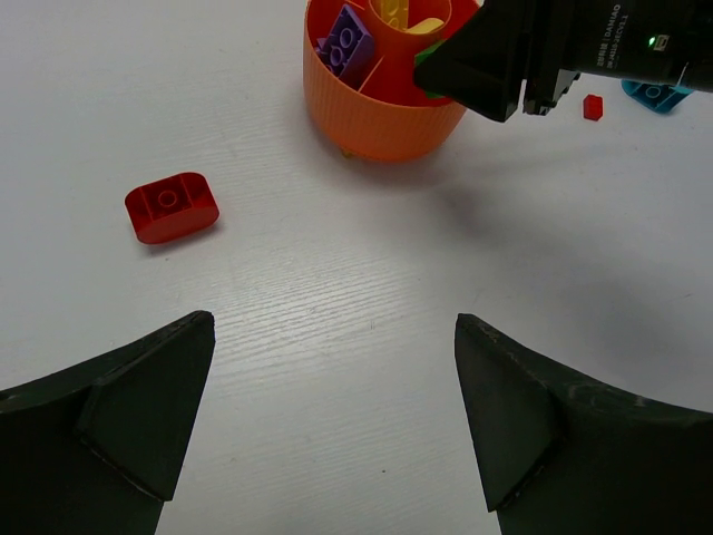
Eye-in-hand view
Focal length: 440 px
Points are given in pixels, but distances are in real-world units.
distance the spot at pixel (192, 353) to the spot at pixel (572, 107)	47.7 cm.
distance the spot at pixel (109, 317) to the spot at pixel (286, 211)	16.2 cm.
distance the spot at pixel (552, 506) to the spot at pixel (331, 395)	26.6 cm.
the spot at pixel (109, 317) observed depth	33.0 cm.
